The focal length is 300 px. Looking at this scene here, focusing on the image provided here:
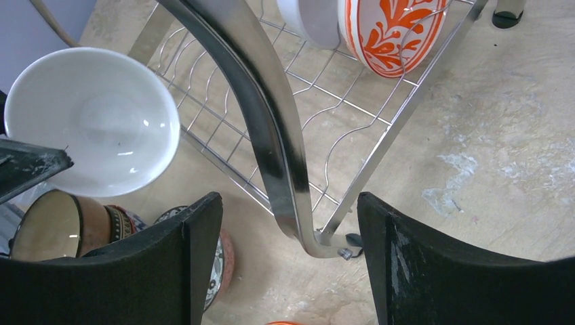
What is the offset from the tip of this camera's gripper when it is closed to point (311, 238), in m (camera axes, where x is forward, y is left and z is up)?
(0.004, -0.011, -0.022)

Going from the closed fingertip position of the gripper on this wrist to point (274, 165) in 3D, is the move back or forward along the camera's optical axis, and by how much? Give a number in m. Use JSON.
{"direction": "back", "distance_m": 0.048}

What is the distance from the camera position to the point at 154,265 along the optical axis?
0.252ft

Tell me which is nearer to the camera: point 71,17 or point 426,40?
point 426,40

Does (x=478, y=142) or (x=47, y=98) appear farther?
(x=478, y=142)

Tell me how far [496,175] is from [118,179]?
32.0cm

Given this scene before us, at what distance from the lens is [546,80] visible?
0.251m

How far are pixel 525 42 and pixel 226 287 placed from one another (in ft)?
1.271

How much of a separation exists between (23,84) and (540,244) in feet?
1.307

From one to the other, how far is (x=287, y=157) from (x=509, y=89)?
0.264 metres

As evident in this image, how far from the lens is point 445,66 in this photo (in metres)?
0.288

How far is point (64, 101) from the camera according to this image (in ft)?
0.740

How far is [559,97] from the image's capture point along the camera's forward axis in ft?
0.800

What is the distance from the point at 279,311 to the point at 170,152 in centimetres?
19.4

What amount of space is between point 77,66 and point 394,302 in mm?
257

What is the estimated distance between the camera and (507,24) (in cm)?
27.2

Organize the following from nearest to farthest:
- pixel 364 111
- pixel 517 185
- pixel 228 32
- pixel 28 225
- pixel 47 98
pixel 228 32, pixel 47 98, pixel 517 185, pixel 364 111, pixel 28 225

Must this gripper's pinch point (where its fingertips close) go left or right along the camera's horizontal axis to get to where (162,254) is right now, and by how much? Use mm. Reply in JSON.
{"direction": "left", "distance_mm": 35}

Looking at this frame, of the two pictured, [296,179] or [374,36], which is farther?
[374,36]

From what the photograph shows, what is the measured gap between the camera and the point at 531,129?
24.7 cm

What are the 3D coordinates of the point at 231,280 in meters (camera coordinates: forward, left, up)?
(0.337, 0.071, -0.130)

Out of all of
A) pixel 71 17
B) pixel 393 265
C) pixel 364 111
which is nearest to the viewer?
pixel 393 265

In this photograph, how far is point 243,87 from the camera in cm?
7.6

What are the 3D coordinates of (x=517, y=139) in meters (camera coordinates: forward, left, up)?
(0.250, -0.193, 0.024)

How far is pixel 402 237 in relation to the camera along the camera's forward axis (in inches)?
3.57

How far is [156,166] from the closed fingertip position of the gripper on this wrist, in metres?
0.153

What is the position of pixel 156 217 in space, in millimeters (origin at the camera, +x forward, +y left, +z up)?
(409, 191, -70)
